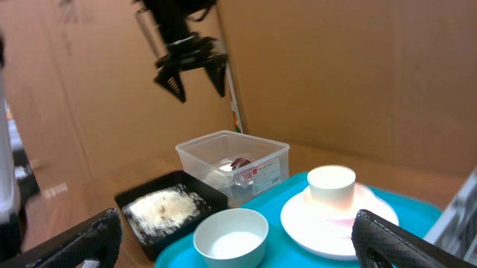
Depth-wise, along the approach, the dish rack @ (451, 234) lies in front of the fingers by 13.1 centimetres.
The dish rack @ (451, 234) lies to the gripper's right.
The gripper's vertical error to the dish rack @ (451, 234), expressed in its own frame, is 14.8 centimetres down.
